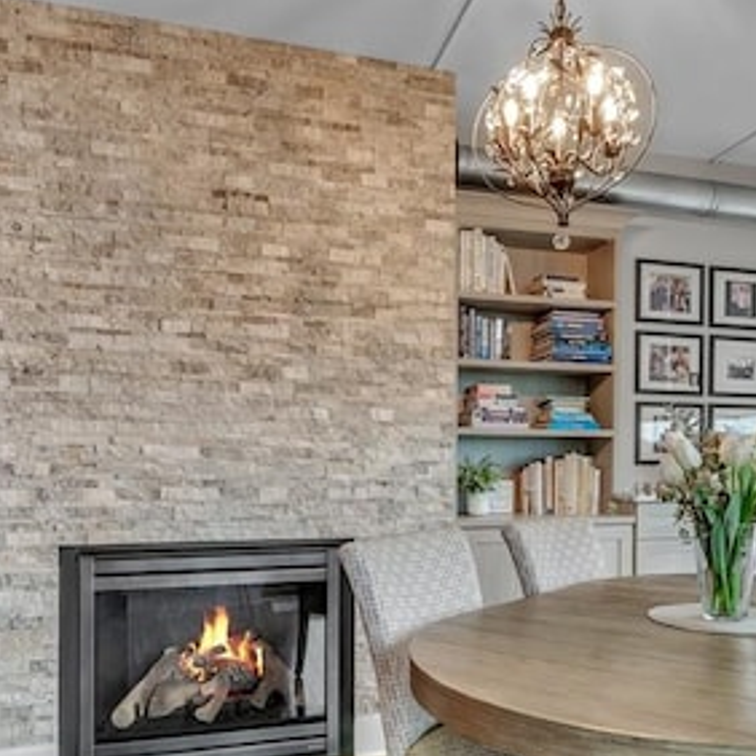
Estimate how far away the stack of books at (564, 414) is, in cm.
378.5
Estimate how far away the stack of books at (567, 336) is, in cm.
376.0
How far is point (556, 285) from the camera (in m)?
3.789
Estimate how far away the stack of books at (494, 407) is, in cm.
368.8
